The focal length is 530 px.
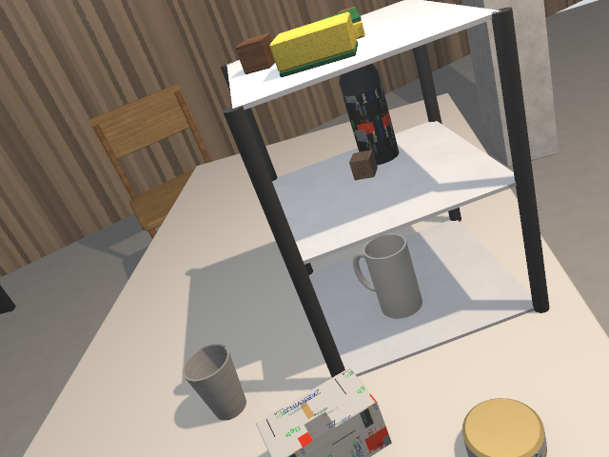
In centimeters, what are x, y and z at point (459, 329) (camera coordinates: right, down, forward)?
(22.2, 14.5, 74.7)

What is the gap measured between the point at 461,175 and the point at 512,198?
0.36 m

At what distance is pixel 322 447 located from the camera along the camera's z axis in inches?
23.15

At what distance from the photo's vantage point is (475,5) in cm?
234.4

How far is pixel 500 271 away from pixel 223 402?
46.6 cm

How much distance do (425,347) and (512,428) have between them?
19.6 cm

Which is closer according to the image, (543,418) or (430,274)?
(543,418)

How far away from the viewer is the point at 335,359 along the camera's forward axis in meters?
0.71

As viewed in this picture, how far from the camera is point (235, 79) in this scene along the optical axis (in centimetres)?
68.9

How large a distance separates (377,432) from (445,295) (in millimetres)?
281

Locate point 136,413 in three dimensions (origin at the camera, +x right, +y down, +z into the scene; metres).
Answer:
(-0.262, 0.289, 0.827)

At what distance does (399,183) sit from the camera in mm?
743

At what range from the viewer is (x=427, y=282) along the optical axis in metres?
0.86

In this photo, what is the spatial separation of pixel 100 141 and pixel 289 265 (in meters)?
1.93

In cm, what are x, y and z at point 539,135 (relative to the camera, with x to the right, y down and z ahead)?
(110.2, -43.5, 243.7)

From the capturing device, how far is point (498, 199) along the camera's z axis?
1020 millimetres

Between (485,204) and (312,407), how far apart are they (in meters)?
0.59

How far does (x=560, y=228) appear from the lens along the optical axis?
1.98 metres

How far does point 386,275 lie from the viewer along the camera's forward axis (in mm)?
770
